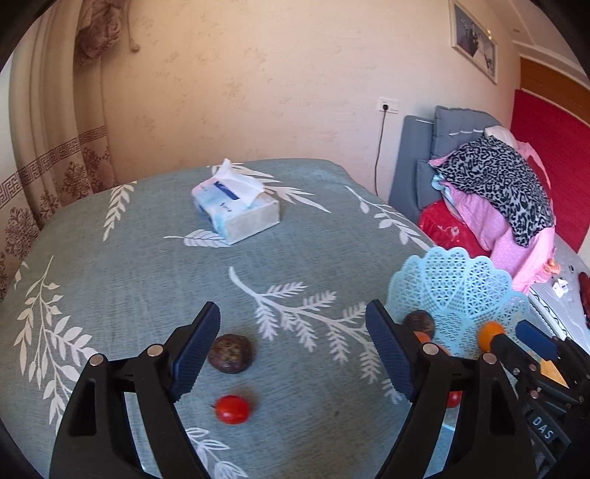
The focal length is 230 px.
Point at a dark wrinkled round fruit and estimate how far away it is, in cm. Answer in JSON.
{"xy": [230, 355], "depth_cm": 17.4}
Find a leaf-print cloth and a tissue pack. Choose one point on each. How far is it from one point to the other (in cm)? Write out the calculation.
Leaf-print cloth: pixel (294, 288), depth ≈ 26.2 cm
Tissue pack: pixel (236, 205), depth ≈ 30.2 cm
Difference across the image ≈ 13.1 cm
Depth difference = 30.2 - 26.2 = 4.0 cm
Distance = sqrt(difference across the image^2 + depth difference^2) = sqrt(13.1^2 + 4.0^2) = 13.7 cm
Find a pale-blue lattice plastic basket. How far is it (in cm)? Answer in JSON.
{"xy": [464, 292], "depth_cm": 22.9}
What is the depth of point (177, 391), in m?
0.059
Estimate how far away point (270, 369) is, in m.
0.186
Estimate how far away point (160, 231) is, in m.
0.324
